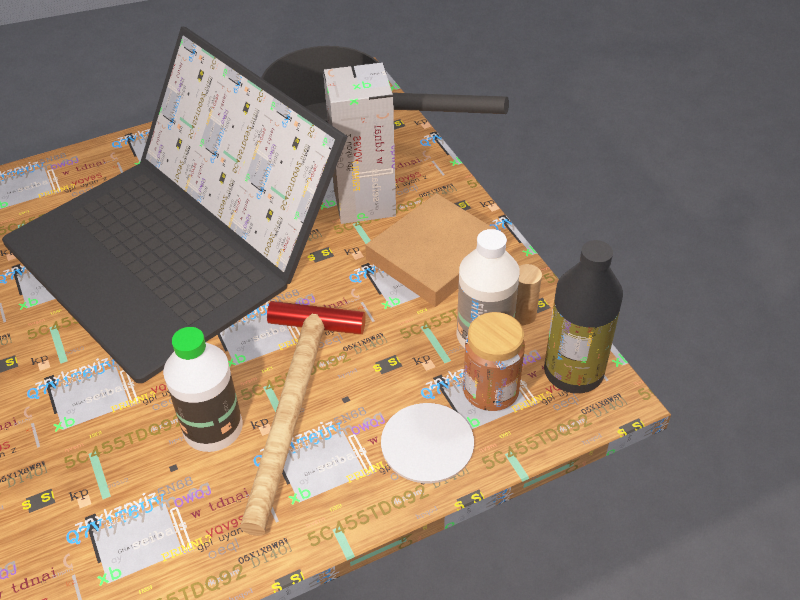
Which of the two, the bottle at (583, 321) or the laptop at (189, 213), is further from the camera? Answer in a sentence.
Between the bottle at (583, 321) and the laptop at (189, 213), the greater distance from the camera belongs to the laptop.
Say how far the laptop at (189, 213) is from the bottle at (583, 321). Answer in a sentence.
Taking depth into account, the laptop at (189, 213) and the bottle at (583, 321) are 54.3 cm apart.
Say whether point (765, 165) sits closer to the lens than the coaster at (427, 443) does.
Nope.
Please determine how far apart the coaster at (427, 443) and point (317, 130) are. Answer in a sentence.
The coaster at (427, 443) and point (317, 130) sit about 37.5 cm from each other.
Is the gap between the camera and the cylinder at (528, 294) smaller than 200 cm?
Yep.
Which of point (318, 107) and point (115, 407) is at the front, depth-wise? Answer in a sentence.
In the comparison between point (318, 107) and point (115, 407), the closer to the camera is point (115, 407).
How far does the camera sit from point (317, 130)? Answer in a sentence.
The distance from the camera to point (317, 130) is 107.8 cm.
